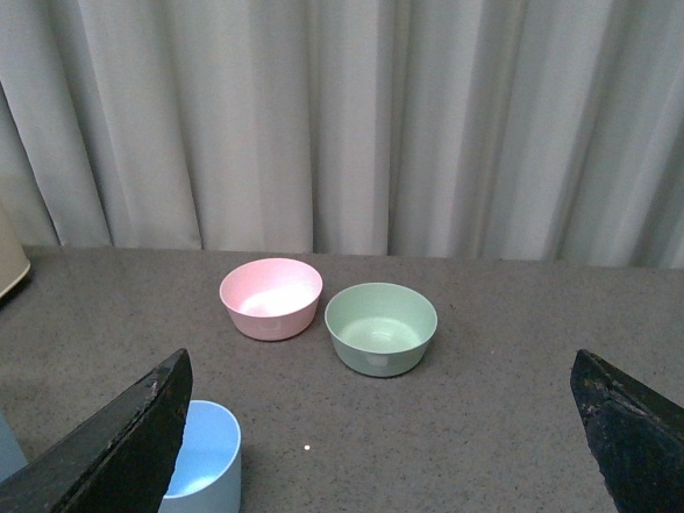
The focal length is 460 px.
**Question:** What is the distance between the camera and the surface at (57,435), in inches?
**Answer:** Estimated at 16.3 in.

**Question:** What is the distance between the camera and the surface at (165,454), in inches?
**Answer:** Estimated at 3.4 in.

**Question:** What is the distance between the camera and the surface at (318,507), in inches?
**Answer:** Estimated at 14.1 in.

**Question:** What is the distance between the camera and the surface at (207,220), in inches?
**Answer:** Estimated at 28.2 in.

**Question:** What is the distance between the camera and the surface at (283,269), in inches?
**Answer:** Estimated at 23.7 in.

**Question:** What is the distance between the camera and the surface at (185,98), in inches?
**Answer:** Estimated at 24.4 in.

